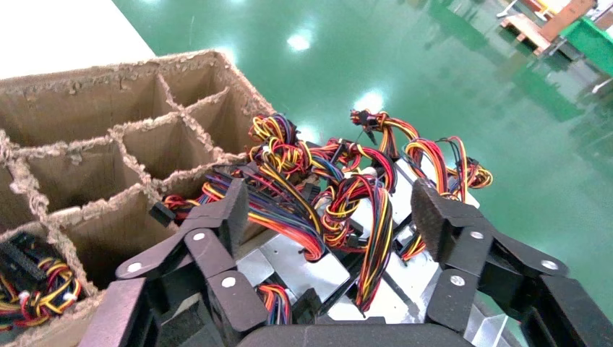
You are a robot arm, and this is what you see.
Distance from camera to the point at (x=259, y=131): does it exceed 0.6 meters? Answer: no
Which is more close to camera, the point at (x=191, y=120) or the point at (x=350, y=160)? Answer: point at (x=191, y=120)
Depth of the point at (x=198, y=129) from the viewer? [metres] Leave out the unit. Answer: 0.408
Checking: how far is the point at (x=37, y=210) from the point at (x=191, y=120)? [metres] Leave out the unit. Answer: 0.187
